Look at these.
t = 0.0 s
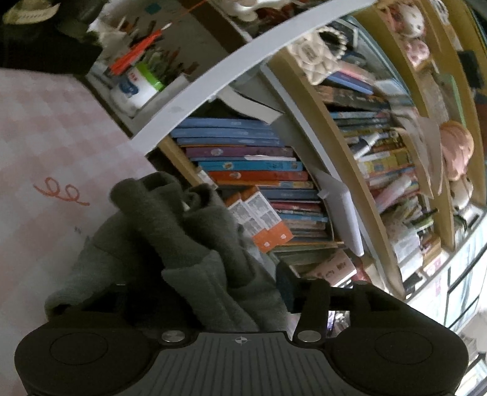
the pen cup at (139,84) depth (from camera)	398 millimetres
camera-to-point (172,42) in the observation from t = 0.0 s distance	559 millimetres
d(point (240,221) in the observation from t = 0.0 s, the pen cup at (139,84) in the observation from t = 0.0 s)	360 millimetres
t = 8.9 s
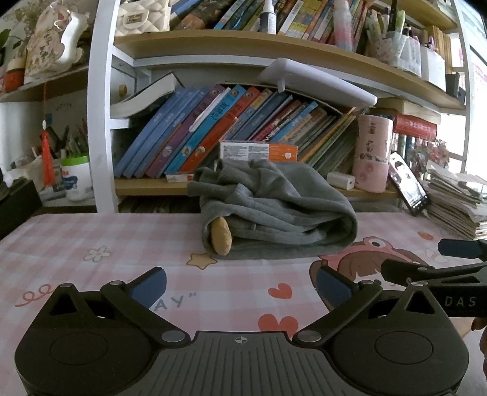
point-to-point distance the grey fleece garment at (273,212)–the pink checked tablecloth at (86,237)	280 millimetres
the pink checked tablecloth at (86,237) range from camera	295 millimetres
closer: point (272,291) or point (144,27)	point (272,291)
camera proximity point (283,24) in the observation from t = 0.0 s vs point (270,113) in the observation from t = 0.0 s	point (283,24) in the observation from t = 0.0 s
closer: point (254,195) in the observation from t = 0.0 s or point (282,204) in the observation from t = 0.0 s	point (254,195) in the observation from t = 0.0 s
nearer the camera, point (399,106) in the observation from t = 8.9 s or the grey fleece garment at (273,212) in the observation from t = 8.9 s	the grey fleece garment at (273,212) in the observation from t = 8.9 s
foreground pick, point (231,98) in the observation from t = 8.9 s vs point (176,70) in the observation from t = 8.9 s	point (231,98) in the observation from t = 8.9 s
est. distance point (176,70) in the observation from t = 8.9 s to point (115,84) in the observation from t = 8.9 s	188 millimetres
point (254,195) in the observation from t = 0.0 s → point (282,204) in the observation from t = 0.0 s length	109 millimetres
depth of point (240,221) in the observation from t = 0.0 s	492 millimetres
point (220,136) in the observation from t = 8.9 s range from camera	453 millimetres
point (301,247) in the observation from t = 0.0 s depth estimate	601 millimetres
